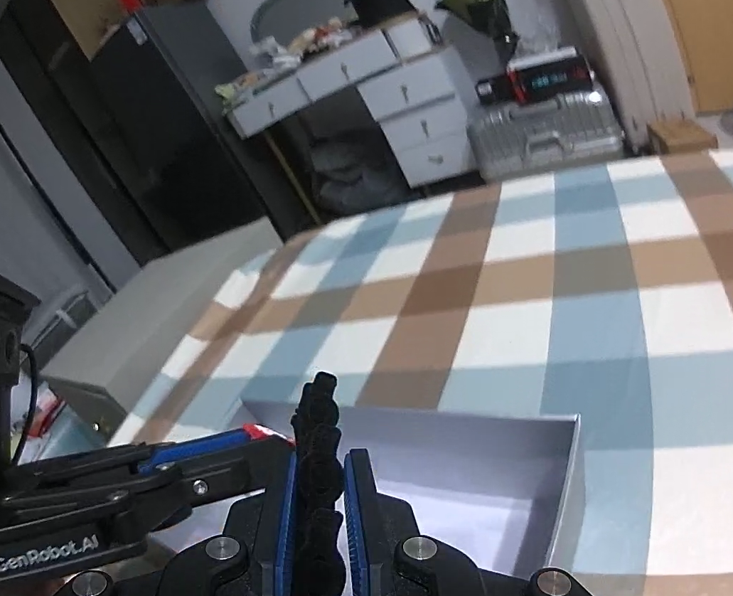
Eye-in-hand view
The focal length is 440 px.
> camera distance: the surface at <45, 356> less than the black hair clip @ <319, 466>? (yes/no)
No
> Check if the surface at <89, 242> is closer to camera than the surface at <173, 126>. (yes/no)
No
> Distance between the black hair clip @ <319, 466> and the surface at <71, 55> please
Reply in plain English.
My estimate is 269 cm.
> How far away from the viewer does the surface at <196, 220> sit? Reply in plain English.
Estimated at 225 cm.
> Which is closest to the camera between the surface at <504, 193> and the surface at <676, 269>? Reply in plain English.
Pretty sure it's the surface at <676, 269>.
> How far is the surface at <196, 220> located from the surface at <173, 126>? Reply in plain English.
About 56 cm.
> Please determine how far apart the surface at <89, 242> and the surface at <676, 269> are. Reply in plain English.
They're about 336 cm apart.
